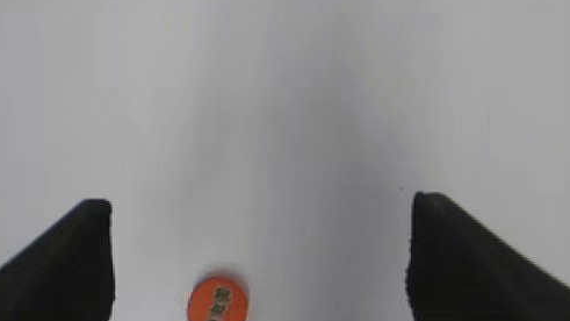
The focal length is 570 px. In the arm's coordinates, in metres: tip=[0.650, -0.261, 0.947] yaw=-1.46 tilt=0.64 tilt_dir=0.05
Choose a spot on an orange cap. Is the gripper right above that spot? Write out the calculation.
Orange cap: at (218, 305)
Spot straight below the gripper: (243, 244)
Offset right in the picture ≈ -0.011 m
Offset up in the picture ≈ -0.027 m
Picture right, in the arm's axes = (cos(yaw), sin(yaw)) = (cos(-1.46), sin(-1.46)) = (0.111, -0.994)
Picture up, in the arm's axes = (-sin(yaw), cos(yaw)) = (0.994, 0.111)
Move = offset right · picture right + offset up · picture up = -0.011 · (0.111, -0.994) + (-0.027) · (0.994, 0.111) = (-0.028, 0.008) m
New position = tip + move = (0.650, -0.261) + (-0.028, 0.008) = (0.622, -0.253) m
Length of the move = √((-0.028)² + 0.008²) = 0.029 m
Lined up (within 0.02 m)? 0.029 ≥ 0.02, so no
